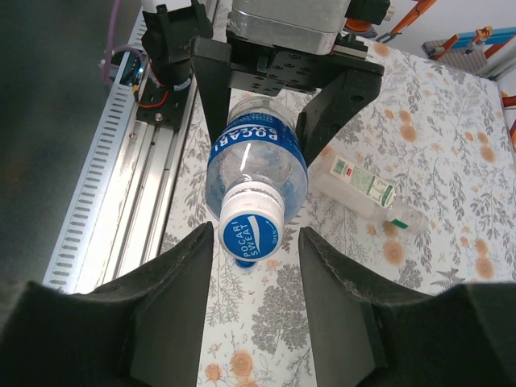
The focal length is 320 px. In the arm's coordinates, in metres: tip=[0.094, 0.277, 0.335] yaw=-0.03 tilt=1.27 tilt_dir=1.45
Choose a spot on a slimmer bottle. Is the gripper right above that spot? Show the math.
Slimmer bottle: pixel (362, 188)
Spot straight below the gripper: (255, 233)
Offset right in the image: about 0.243 m
Offset up in the image: about 0.157 m
Image right, in the arm's axes = (cos(yaw), sin(yaw)) = (cos(-0.03), sin(-0.03)) = (1.000, -0.030)
Image up, in the arm's axes = (-sin(yaw), cos(yaw)) = (0.030, 1.000)
Move = offset right * image right + offset up * image up = 0.243 * (1.000, -0.030) + 0.157 * (0.030, 1.000) = (0.248, 0.150) m
Goal = tip + move = (0.094, 0.277) + (0.248, 0.150) = (0.342, 0.427) m
Distance to move = sqrt(0.248^2 + 0.150^2) = 0.290 m
Lined up (within 0.02 m)? 0.290 >= 0.02, so no
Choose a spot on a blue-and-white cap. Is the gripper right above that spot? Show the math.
Blue-and-white cap: pixel (250, 228)
Spot straight below the gripper: (255, 233)
Offset right in the image: about -0.006 m
Offset up in the image: about -0.001 m
Image right, in the arm's axes = (cos(yaw), sin(yaw)) = (cos(-0.03), sin(-0.03)) = (1.000, -0.030)
Image up, in the arm's axes = (-sin(yaw), cos(yaw)) = (0.030, 1.000)
Move = offset right * image right + offset up * image up = -0.006 * (1.000, -0.030) + (-0.001) * (0.030, 1.000) = (-0.006, -0.001) m
Goal = tip + move = (0.094, 0.277) + (-0.006, -0.001) = (0.088, 0.276) m
Distance to move = sqrt((-0.006)^2 + (-0.001)^2) = 0.006 m
Lined up (within 0.02 m)? 0.006 < 0.02, so yes
